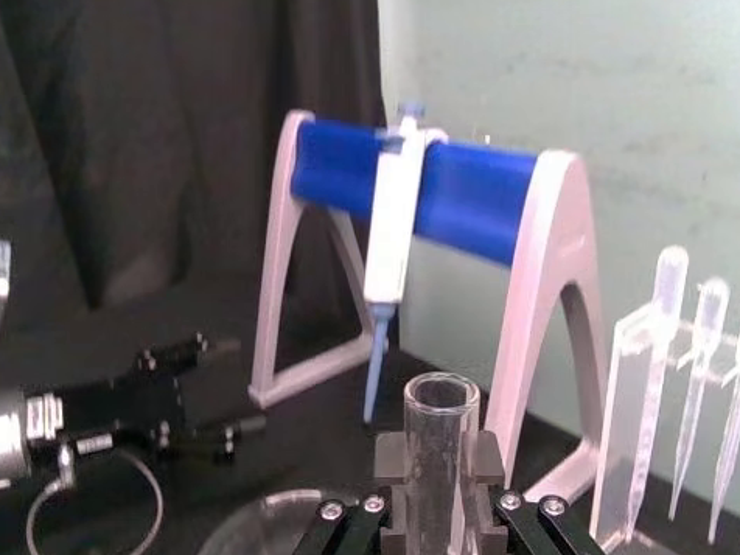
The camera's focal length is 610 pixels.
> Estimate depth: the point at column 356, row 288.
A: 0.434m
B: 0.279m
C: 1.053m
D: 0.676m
D
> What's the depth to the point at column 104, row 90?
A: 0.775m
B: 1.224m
A
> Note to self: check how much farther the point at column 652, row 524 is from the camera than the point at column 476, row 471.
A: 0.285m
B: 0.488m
A
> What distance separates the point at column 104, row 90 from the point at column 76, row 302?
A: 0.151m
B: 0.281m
B
